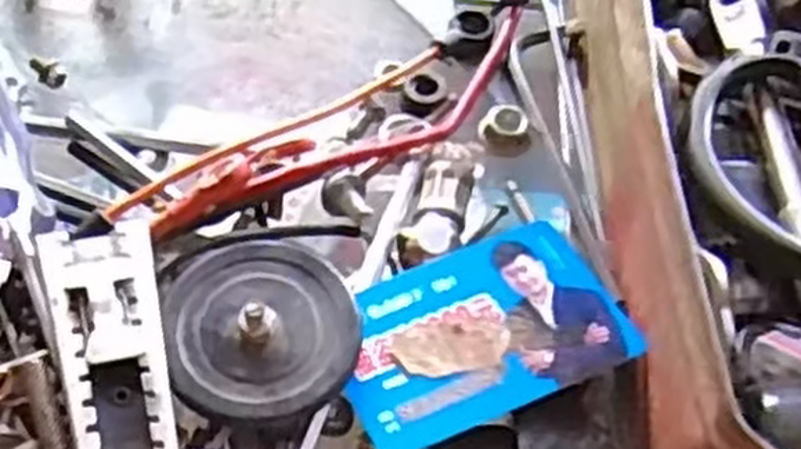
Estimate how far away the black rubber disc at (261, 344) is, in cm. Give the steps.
Edges: (163, 334), (363, 334)
True span ≈ 5.7 cm
Apparent span = 363 - 163 = 200 px
Focal length ≈ 1070 px
Distance from the camera = focal length * true span / apparent span = 1070 * 5.7 / 200 = 30.5 cm
